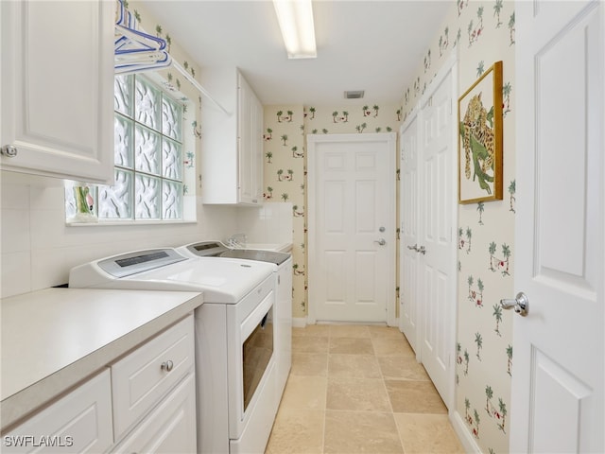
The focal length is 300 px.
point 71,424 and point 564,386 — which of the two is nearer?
point 71,424

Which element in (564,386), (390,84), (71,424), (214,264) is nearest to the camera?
(71,424)

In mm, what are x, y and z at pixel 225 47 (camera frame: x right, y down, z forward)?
(-553, -1286, 2160)

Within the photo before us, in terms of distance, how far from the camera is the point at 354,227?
10.9ft

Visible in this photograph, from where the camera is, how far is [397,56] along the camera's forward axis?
2287mm

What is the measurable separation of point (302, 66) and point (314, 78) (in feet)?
0.80

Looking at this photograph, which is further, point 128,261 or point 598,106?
point 128,261

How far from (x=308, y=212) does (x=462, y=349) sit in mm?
2045

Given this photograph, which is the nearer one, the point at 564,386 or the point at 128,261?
the point at 564,386

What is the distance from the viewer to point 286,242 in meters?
3.24

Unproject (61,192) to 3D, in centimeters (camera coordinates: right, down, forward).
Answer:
(-98, -14, 123)

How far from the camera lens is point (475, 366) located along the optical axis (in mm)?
1431

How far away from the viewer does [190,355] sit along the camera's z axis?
1.01 metres

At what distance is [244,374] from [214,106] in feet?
6.78

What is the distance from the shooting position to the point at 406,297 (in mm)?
2877

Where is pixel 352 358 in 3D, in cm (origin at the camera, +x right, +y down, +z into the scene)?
(42, 111, 253)

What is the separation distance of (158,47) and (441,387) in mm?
2371

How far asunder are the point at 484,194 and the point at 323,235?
2.13 metres

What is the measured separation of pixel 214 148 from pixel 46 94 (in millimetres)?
1667

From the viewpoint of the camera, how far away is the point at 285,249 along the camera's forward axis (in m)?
2.99

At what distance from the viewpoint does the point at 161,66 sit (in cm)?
128

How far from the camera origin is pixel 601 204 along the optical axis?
0.58 metres

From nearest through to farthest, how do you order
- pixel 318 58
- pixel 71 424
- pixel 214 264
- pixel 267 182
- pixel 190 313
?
pixel 71 424, pixel 190 313, pixel 214 264, pixel 318 58, pixel 267 182
